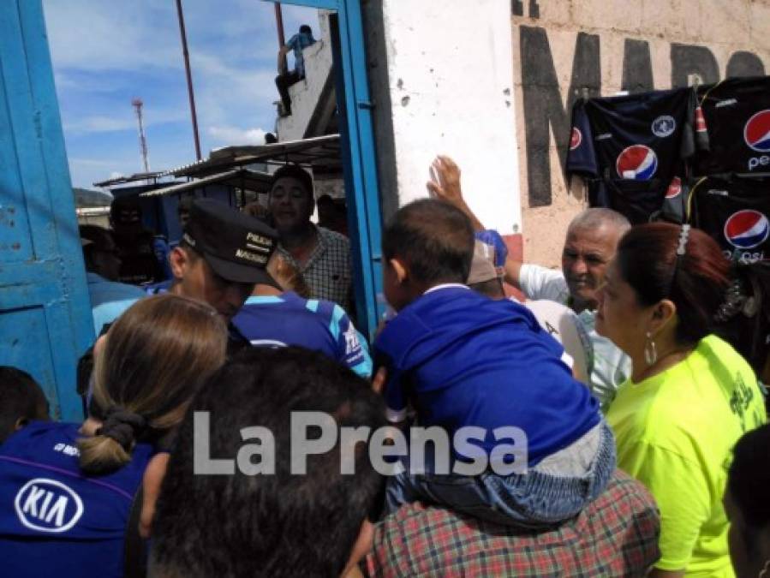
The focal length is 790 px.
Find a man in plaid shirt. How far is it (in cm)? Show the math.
Pixel: (310, 238)
Edge pixels: (277, 169), (346, 312)
Apparent size = √((346 - 277)² + (312 - 169)²) = 159 px
Physical size ≈ 57.7 cm
Distance from the camera = focal length · physical size / apparent size = 790 · 57.7 / 159 = 286.7 cm
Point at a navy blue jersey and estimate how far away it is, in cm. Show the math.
Pixel: (482, 372)
Edge pixels: (385, 329), (597, 421)
Apparent size = √((597 - 385)² + (421 - 329)²) = 231 px
Physical size ≈ 42.5 cm
Distance from the camera = focal length · physical size / apparent size = 790 · 42.5 / 231 = 145.3 cm
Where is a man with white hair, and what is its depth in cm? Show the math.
Pixel: (565, 282)
Edge pixels: (447, 157), (630, 372)
Apparent size = √((630 - 447)² + (372 - 157)²) = 282 px
Physical size ≈ 77.8 cm
Distance from the camera = focal length · physical size / apparent size = 790 · 77.8 / 282 = 218.0 cm
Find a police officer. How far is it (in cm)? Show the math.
Pixel: (222, 260)
Edge pixels: (218, 202), (229, 353)
Apparent size = √((229 - 218)² + (353 - 202)²) = 151 px
Physical size ≈ 33.9 cm
Distance from the camera = focal length · physical size / apparent size = 790 · 33.9 / 151 = 177.4 cm
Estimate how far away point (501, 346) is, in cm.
145.7
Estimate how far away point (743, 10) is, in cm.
358.0
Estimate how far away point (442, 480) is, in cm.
143.9
